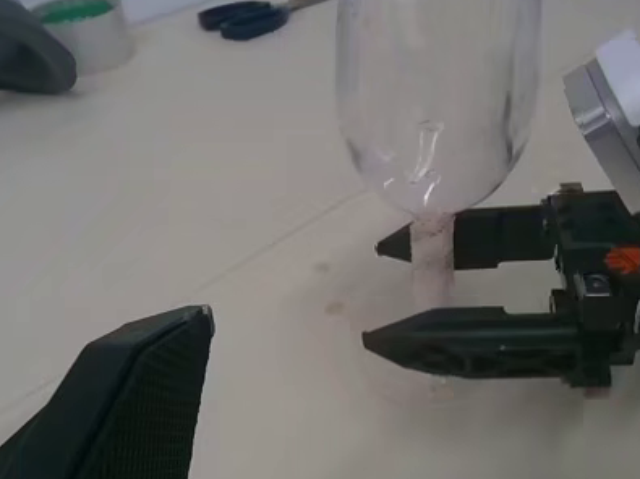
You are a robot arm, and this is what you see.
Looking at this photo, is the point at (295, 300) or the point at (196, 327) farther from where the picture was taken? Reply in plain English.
I think the point at (295, 300).
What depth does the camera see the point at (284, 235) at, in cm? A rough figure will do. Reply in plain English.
The depth is 38 centimetres.
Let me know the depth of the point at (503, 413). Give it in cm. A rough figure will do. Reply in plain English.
Depth: 26 centimetres.
